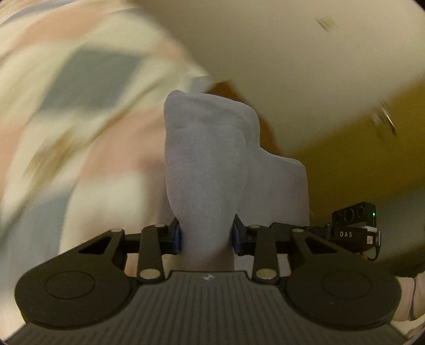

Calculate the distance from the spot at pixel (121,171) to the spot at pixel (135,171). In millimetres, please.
The distance from the spot at pixel (121,171) to the spot at pixel (135,171) is 22 mm.
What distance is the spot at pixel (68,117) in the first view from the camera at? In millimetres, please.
The spot at pixel (68,117) in the first view appears at a camera distance of 224 mm.
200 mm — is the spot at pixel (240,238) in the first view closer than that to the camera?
Yes.
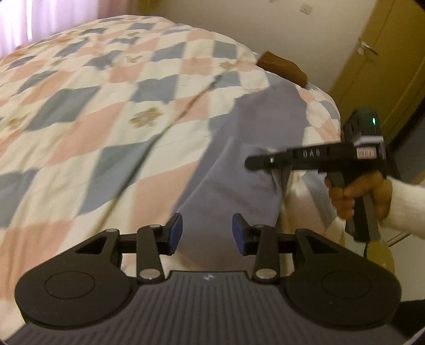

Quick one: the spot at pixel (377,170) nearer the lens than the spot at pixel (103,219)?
Yes.
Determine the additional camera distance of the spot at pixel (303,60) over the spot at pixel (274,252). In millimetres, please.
The spot at pixel (303,60) sits deeper in the scene than the spot at pixel (274,252), by 1415 mm.
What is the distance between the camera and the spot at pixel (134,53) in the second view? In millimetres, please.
Relative to the camera, the spot at pixel (134,53) in the second view sits at a depth of 630 mm.
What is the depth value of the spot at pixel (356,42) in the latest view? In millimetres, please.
From the look of it, the spot at pixel (356,42) in the latest view is 1091 mm from the camera.
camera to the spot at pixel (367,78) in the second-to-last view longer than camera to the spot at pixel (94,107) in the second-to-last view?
Yes.
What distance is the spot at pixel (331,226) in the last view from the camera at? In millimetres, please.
The distance from the camera to the spot at pixel (331,226) in the last view is 322 mm.
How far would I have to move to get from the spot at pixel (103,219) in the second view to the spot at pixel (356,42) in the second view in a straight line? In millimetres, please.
The direct distance between the spot at pixel (103,219) in the second view and the spot at pixel (356,42) in the second view works out to 2021 mm.
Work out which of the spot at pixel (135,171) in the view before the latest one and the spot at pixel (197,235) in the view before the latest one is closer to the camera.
The spot at pixel (135,171) in the view before the latest one and the spot at pixel (197,235) in the view before the latest one differ in depth, and the closer of them is the spot at pixel (197,235) in the view before the latest one.
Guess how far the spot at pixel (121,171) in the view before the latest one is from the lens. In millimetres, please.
The spot at pixel (121,171) in the view before the latest one lies at roughly 260 mm from the camera.
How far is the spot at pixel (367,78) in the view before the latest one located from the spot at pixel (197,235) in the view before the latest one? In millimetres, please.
The actual distance between the spot at pixel (367,78) in the view before the latest one and the spot at pixel (197,235) in the view before the latest one is close to 1307 mm.
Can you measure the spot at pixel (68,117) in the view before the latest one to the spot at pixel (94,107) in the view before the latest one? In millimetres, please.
The spot at pixel (68,117) in the view before the latest one and the spot at pixel (94,107) in the view before the latest one are 45 mm apart.
